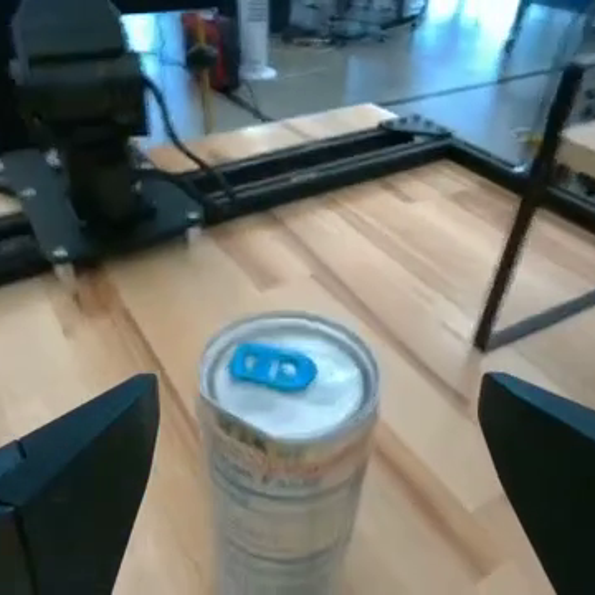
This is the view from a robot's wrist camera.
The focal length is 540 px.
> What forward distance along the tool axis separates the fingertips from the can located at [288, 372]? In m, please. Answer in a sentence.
Only counting the approach direction, the can located at [288, 372] is forward of the fingertip plane by 0.04 m.
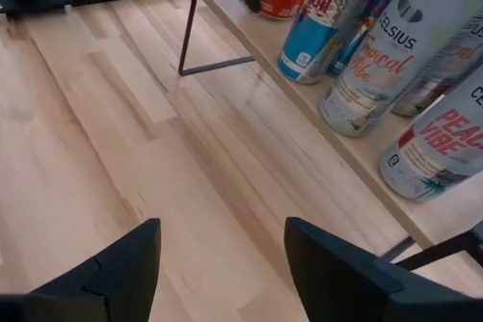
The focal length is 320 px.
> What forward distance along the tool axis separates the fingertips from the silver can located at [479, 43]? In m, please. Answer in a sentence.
Only counting the approach direction, the silver can located at [479, 43] is forward of the fingertip plane by 0.16 m.
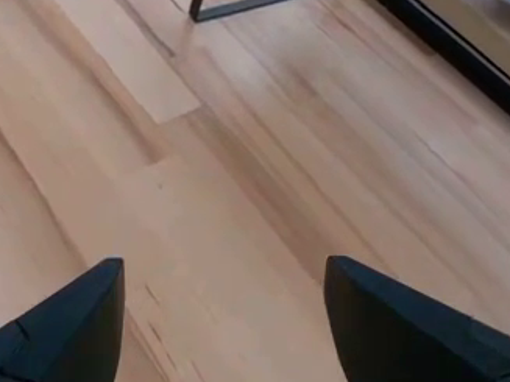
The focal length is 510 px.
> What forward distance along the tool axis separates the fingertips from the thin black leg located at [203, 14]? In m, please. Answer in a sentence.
Only counting the approach direction, the thin black leg located at [203, 14] is forward of the fingertip plane by 0.35 m.
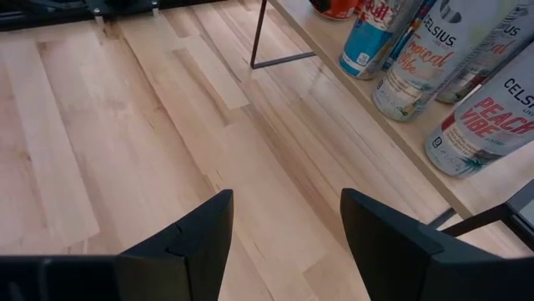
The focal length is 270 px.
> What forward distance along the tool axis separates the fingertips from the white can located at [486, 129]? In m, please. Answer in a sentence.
Only counting the approach direction, the white can located at [486, 129] is forward of the fingertip plane by 0.12 m.
